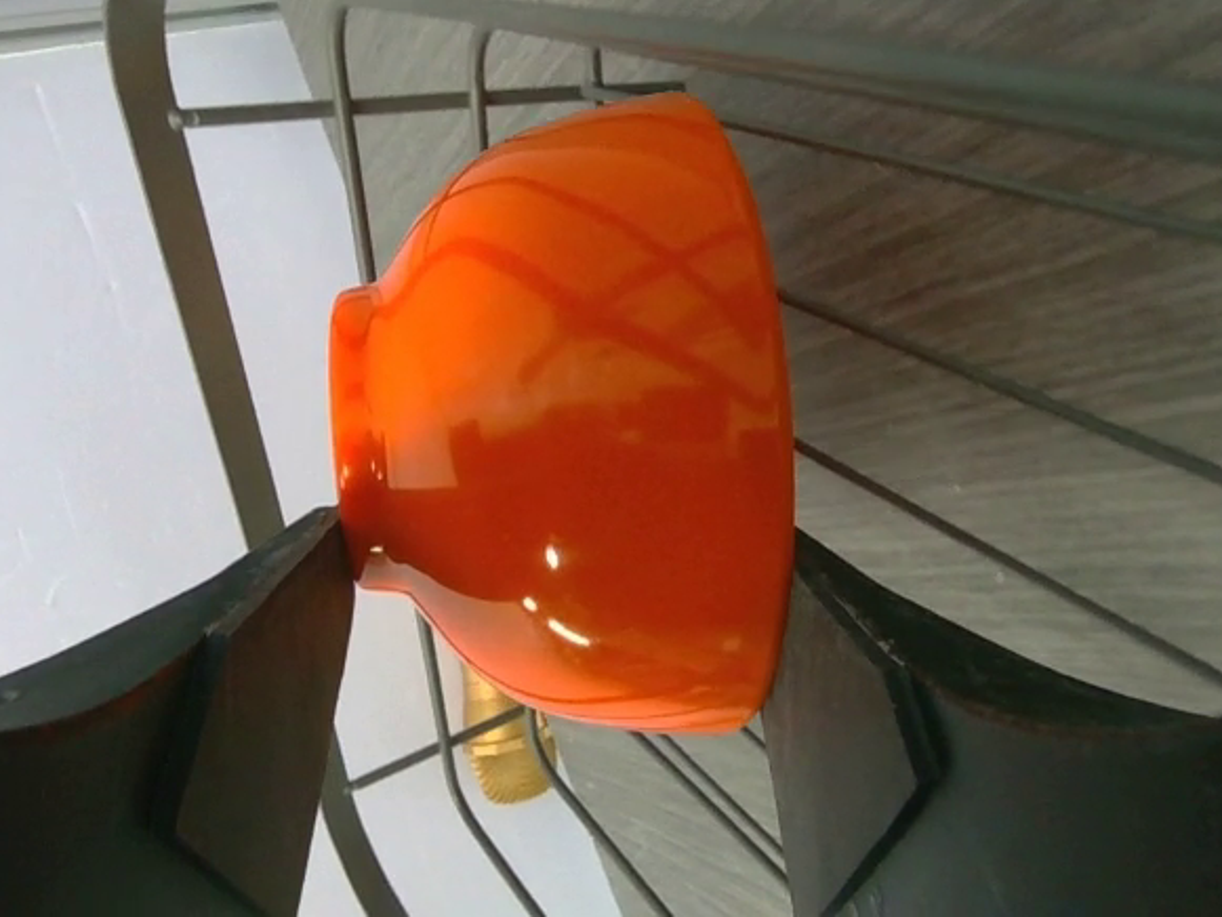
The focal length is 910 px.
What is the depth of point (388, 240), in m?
0.389
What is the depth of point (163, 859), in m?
0.076
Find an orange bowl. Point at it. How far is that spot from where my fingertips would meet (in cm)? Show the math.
Where the fingertips would meet: pixel (544, 527), depth ≈ 14.9 cm
Orange bowl: pixel (560, 406), depth ≈ 11.0 cm
Forward = object depth - fingertip depth = 11.0 - 14.9 = -3.9 cm
Right of the fingertips ≈ 0.3 cm
Down from the fingertips ≈ -1.9 cm
Straight-line distance = sqrt(forward^2 + right^2 + down^2) = sqrt((-3.9)^2 + 0.3^2 + (-1.9)^2) = 4.3 cm
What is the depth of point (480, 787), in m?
0.477
